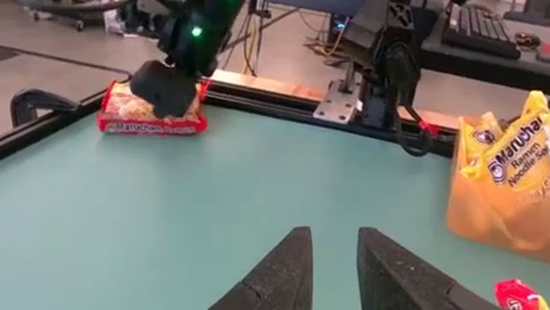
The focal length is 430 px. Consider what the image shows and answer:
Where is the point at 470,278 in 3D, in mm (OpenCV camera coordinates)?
(169, 107, 358)

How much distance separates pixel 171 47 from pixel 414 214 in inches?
12.29

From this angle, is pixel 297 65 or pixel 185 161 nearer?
pixel 185 161

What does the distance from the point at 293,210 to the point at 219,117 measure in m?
0.231

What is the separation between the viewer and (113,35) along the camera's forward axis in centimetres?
404.3

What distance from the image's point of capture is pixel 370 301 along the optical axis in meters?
0.088

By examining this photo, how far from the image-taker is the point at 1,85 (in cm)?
281.9

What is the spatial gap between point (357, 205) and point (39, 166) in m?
0.332

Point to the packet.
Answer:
(155, 113)

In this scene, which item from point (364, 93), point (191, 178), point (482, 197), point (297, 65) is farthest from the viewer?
point (297, 65)

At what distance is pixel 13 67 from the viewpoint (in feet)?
10.207

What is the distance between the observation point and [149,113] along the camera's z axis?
1.787 ft

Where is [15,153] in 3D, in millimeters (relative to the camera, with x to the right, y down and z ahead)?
(-278, -1, 475)

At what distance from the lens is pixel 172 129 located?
54.5cm

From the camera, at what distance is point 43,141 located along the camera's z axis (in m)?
0.504

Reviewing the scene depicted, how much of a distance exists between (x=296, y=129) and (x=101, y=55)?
10.891ft

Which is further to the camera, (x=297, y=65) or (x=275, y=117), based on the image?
(x=297, y=65)

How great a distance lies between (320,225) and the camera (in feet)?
1.346
